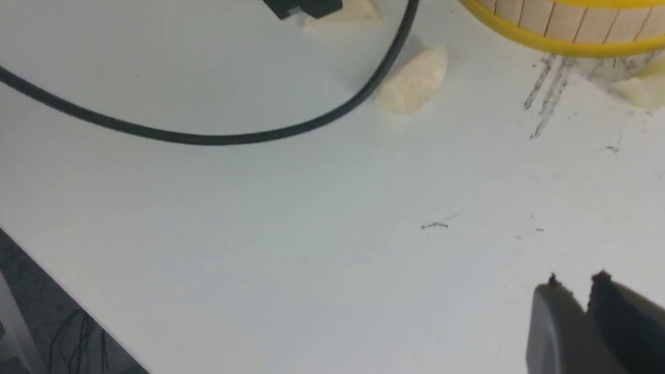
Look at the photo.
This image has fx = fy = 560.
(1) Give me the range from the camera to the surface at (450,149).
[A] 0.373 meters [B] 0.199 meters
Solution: A
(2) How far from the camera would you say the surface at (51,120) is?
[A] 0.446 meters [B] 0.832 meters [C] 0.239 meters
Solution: A
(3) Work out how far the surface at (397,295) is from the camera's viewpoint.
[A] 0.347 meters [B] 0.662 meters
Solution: A
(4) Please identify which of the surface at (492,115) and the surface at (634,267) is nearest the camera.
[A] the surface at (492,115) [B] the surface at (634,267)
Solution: B
